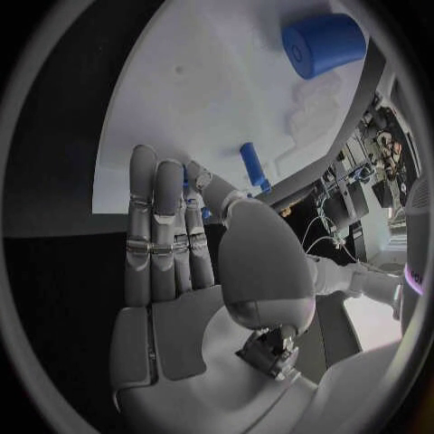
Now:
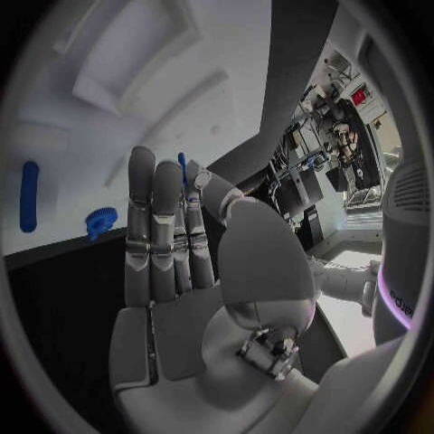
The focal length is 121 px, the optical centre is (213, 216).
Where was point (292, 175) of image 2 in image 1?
[340, 188]
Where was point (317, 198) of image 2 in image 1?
[363, 213]
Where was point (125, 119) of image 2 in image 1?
[285, 145]
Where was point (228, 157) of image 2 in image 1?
[302, 171]
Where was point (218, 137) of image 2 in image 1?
[307, 159]
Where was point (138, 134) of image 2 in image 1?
[283, 153]
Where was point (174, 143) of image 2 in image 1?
[290, 160]
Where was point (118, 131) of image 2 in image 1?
[279, 149]
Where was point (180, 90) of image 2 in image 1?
[309, 137]
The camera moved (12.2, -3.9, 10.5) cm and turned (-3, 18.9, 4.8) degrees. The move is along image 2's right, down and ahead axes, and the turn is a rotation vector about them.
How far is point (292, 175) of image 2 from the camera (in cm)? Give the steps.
In image 1: (340, 188)
Lens distortion: too large to triangulate
Estimated depth: about 110.3 cm
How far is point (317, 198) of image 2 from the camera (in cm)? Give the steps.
In image 1: (363, 213)
Lens distortion: too large to triangulate
Estimated depth: about 105.3 cm
